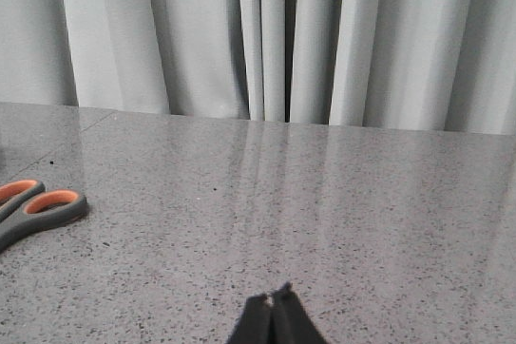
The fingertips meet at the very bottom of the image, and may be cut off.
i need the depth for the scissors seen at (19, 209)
0.341 meters
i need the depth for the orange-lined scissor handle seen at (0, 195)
0.368 meters
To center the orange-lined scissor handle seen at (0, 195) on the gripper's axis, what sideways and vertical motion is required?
left by 0.211 meters, down by 0.053 meters
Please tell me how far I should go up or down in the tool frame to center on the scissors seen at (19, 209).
down by 0.054 meters
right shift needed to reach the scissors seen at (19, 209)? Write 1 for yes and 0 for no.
0
